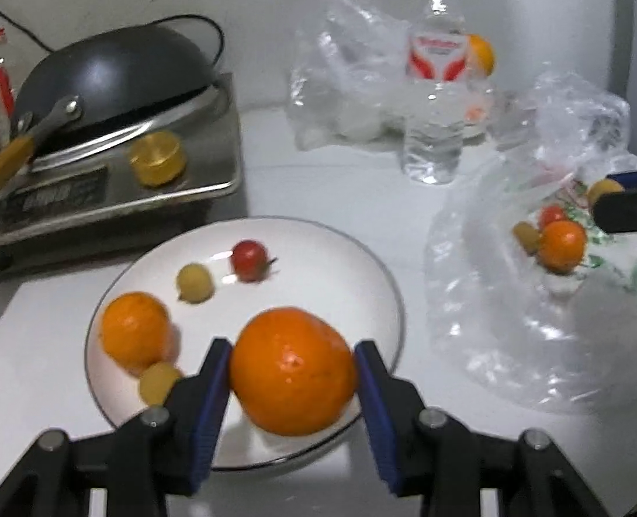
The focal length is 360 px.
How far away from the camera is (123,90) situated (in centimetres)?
30.2

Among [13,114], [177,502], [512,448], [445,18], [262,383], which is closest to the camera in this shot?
[512,448]

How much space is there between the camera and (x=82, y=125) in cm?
28.6

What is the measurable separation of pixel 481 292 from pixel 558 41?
2.629 feet

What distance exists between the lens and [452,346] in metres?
0.196

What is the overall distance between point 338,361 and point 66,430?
0.559ft

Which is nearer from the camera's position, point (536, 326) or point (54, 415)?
point (54, 415)

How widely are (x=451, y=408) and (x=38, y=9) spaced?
0.822 meters

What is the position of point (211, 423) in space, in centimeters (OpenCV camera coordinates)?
(-2.7, 4.3, 8.2)

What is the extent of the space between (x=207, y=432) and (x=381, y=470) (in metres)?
0.044

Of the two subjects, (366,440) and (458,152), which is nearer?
(366,440)

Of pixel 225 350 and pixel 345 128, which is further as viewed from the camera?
pixel 345 128

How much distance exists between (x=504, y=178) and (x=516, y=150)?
0.039m

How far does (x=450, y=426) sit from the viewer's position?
74 millimetres

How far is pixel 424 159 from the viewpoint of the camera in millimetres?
345

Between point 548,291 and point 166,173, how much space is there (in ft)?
0.939

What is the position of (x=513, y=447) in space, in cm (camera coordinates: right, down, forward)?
(4.9, 4.6, 6.9)

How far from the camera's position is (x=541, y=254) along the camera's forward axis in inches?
9.59

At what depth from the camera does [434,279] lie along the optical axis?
0.775 feet

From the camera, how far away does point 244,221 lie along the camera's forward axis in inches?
9.90

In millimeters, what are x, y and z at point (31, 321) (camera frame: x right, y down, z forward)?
(-229, 51, 217)

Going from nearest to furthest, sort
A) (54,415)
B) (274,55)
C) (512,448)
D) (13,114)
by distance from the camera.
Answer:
(512,448)
(54,415)
(13,114)
(274,55)

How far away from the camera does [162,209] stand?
24.8 cm
